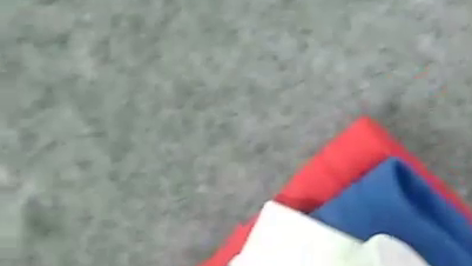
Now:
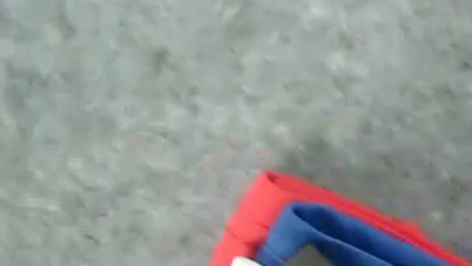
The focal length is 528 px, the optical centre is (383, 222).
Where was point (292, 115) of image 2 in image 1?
[377, 75]
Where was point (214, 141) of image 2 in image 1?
[310, 76]
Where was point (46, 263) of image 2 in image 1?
[147, 132]
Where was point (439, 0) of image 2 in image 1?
out of view
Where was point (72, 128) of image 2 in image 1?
[202, 29]
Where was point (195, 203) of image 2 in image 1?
[281, 121]
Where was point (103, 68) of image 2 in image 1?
out of view
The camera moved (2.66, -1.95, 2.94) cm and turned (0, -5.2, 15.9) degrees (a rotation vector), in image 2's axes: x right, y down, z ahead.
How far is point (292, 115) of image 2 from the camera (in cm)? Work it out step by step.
Same point in image 1: (377, 75)
Lens distortion: small
Without the rotation = (377, 75) rotated by (0, 5.2, -15.9) degrees = (384, 76)
Shift in x = 384 - 292 = 92 px
Pixels from centre = 384 - 383 = 1 px
Depth = (focal length * move right - pixels from centre * move ahead) / shift = (528 * 2.66 - 1 * 2.94) / 92 = (1404.48 - 2.94) / 92 = 1401.54 / 92 = 15.2 cm
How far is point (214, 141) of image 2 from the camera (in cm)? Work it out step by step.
Same point in image 1: (310, 76)
Lens distortion: small
Without the rotation = (310, 76) rotated by (0, 5.2, -15.9) degrees = (321, 96)
Shift in x = 321 - 214 = 107 px
Pixels from centre = 321 - 383 = -62 px
Depth = (focal length * move right - pixels from centre * move ahead) / shift = (528 * 2.66 - (-62) * 2.94) / 107 = (1404.48 - (-182.28)) / 107 = 1586.76 / 107 = 14.8 cm
